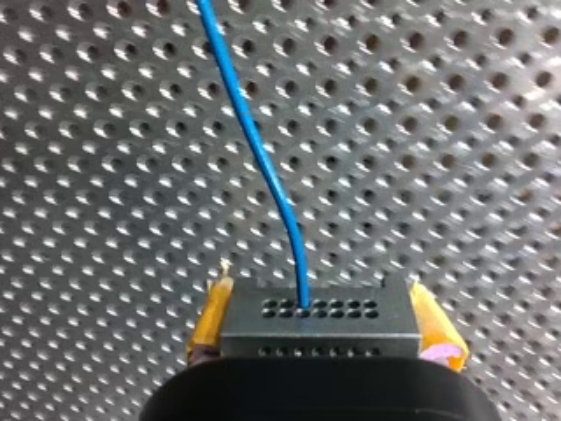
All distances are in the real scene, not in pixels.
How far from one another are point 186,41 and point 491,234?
18.7 centimetres

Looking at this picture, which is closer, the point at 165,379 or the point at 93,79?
the point at 93,79

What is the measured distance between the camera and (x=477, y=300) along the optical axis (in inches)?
11.80

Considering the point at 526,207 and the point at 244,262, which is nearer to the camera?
the point at 526,207

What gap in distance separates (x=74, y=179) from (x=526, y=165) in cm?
24.5

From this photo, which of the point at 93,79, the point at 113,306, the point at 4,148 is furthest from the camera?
the point at 113,306

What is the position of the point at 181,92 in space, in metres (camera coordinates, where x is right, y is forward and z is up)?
(-0.050, 0.275, 0.060)

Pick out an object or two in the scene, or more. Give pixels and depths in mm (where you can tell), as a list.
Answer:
- black connector (318,309): 113 mm
- thin blue cable (255,149)

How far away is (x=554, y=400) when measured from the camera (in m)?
0.324

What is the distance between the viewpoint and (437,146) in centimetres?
26.4

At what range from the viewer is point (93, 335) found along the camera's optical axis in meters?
0.362

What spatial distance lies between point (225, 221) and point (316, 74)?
0.324 ft

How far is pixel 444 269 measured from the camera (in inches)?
11.59

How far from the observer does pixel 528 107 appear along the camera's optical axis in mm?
249

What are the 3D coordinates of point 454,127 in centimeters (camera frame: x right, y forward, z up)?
(8.7, 26.0, 4.1)

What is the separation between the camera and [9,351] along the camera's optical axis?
1.237 ft

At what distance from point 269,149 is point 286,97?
0.099ft

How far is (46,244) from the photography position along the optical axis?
33.1 cm
